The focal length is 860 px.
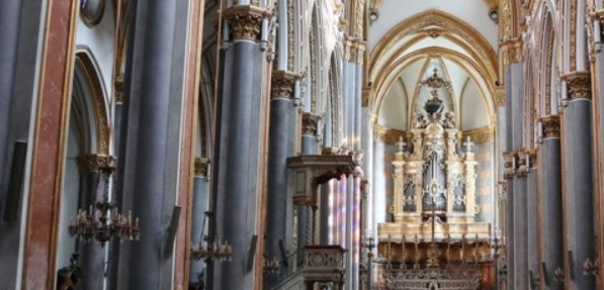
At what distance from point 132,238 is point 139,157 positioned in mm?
1122

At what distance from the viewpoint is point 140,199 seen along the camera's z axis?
1131cm

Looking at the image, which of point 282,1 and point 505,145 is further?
point 505,145

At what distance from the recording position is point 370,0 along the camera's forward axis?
37.2 meters

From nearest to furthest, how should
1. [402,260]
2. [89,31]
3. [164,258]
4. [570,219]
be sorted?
[164,258]
[570,219]
[89,31]
[402,260]

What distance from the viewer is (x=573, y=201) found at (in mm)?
19319

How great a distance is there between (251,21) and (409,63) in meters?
32.0

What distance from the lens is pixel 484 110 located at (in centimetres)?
4929

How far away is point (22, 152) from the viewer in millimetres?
7754

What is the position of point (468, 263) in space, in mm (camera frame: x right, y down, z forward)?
(8380, 5965, 42773)

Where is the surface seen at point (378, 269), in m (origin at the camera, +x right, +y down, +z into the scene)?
(3.84, 6.20, 42.87)

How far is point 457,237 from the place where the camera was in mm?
44127

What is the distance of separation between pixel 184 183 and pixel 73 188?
15434 millimetres

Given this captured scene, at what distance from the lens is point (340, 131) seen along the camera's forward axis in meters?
32.5

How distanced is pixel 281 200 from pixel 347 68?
13.4 m

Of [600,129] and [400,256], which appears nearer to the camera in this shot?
[600,129]

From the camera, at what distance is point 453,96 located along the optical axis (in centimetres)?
4958

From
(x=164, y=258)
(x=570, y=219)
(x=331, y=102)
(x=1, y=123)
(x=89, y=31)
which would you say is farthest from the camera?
(x=331, y=102)

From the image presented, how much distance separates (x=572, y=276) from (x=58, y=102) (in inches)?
565

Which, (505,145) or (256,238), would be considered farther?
(505,145)

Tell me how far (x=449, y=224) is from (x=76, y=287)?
27.5m

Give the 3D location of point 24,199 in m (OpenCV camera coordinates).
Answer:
(-2.34, 0.47, 7.80)

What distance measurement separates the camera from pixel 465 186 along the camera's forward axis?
46374 millimetres
